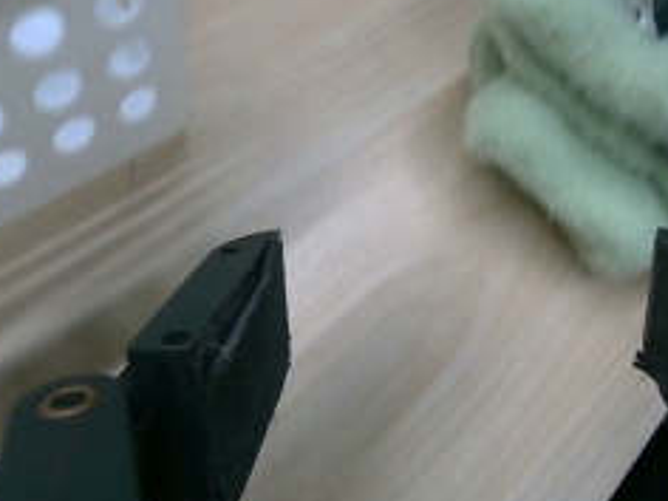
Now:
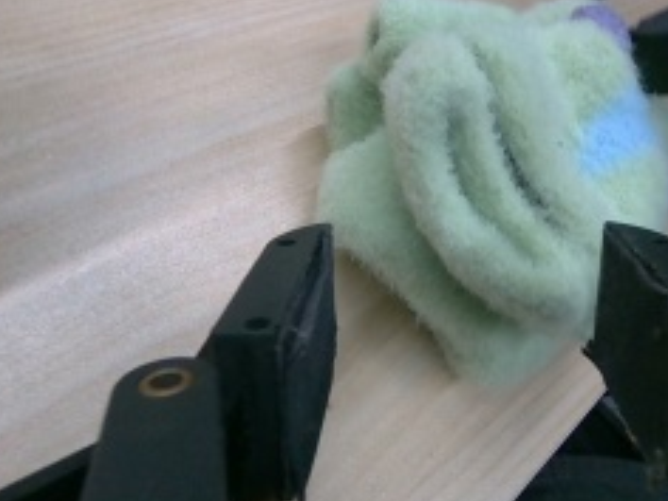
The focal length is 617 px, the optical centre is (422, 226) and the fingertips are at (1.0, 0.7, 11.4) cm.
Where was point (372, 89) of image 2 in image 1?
[496, 45]
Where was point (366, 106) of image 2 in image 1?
[496, 54]
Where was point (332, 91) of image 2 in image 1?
[472, 44]
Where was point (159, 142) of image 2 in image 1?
[337, 135]
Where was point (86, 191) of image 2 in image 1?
[294, 183]
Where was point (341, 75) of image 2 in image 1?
[475, 30]
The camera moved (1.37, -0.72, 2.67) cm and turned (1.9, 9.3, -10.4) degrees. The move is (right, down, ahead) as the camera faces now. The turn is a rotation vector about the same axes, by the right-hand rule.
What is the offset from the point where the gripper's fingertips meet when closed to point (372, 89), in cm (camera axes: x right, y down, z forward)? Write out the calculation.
Same point in image 1: (496, 45)
Lens distortion: small
Without the rotation = (496, 45) rotated by (-1.9, -9.3, 10.4) degrees = (425, 76)
Parallax in x = 425 - 372 = 53 px
Pixels from centre = 425 - 422 = 3 px
Depth = (focal length * move right - pixels from centre * move ahead) / parallax = (617 * 1.37 - 3 * 2.67) / 53 = (845.29 - 8.01) / 53 = 837.28 / 53 = 15.8 cm
Right of the camera = (x - centre x) * depth / focal length = (372 - 422) * 15.8 / 617 = -1.3 cm
Down from the camera = (y - centre y) * depth / focal length = (89 - 226) * 15.8 / 617 = -3.5 cm
Offset = (right, down, depth) - fingertips = (-1.3, -3.5, 15.8) - (1.0, 0.7, 11.4) = (-2.3, -4.2, 4.4) cm
Would closing now pinch that exact spot? no
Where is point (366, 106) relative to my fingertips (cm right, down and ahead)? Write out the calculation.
Same point in image 1: (496, 54)
Lens distortion: small
Without the rotation = (496, 54) rotated by (-1.9, -9.3, 10.4) degrees = (423, 84)
Parallax in x = 423 - 366 = 57 px
Pixels from centre = 423 - 422 = 1 px
Depth = (focal length * move right - pixels from centre * move ahead) / parallax = (617 * 1.37 - 1 * 2.67) / 57 = (845.29 - 2.67) / 57 = 842.62 / 57 = 14.8 cm
Right of the camera = (x - centre x) * depth / focal length = (366 - 422) * 14.8 / 617 = -1.3 cm
Down from the camera = (y - centre y) * depth / focal length = (106 - 226) * 14.8 / 617 = -2.9 cm
Offset = (right, down, depth) - fingertips = (-1.3, -2.9, 14.8) - (1.0, 0.7, 11.4) = (-2.3, -3.6, 3.4) cm
Would closing now pinch that exact spot? no
